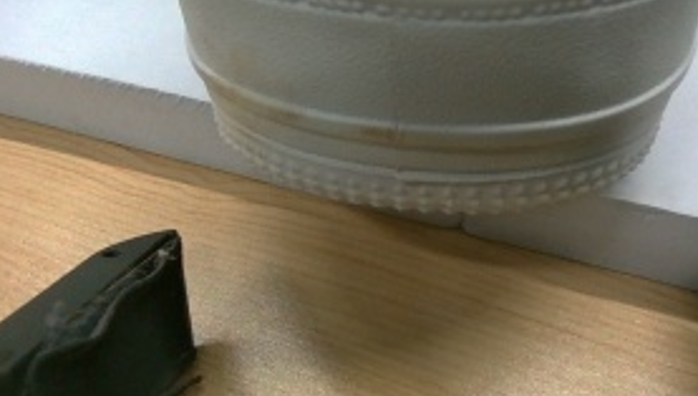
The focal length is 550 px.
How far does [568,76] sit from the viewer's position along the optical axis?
63 mm

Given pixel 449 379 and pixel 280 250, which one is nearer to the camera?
pixel 449 379

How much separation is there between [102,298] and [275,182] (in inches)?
2.34

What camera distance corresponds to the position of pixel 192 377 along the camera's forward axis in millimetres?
96

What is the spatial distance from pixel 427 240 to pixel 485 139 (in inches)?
1.88

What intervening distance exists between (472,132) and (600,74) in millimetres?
17

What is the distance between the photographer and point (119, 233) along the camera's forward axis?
0.12 metres

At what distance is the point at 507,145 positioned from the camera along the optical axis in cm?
6.7

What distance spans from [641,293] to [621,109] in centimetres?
4.8

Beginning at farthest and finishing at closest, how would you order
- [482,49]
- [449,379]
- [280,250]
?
1. [280,250]
2. [449,379]
3. [482,49]

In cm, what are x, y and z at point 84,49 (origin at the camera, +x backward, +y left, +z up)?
(-13.1, 5.9, 3.3)

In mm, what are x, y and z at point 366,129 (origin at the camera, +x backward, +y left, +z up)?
(-69, -2, 8)

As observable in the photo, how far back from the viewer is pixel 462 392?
3.55 inches

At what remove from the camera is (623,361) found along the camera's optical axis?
0.298 feet

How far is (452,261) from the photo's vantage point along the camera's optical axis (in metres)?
0.11

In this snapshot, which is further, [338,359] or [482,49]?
[338,359]

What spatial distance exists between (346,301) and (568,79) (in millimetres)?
59

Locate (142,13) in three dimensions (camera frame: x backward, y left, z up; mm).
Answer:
(-140, 50, 45)

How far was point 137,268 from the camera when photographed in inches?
3.05

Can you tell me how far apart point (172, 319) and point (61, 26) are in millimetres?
91

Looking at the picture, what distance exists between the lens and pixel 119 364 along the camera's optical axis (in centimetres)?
7.0

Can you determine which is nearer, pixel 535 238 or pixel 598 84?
pixel 598 84

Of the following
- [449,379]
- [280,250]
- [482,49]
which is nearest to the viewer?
[482,49]
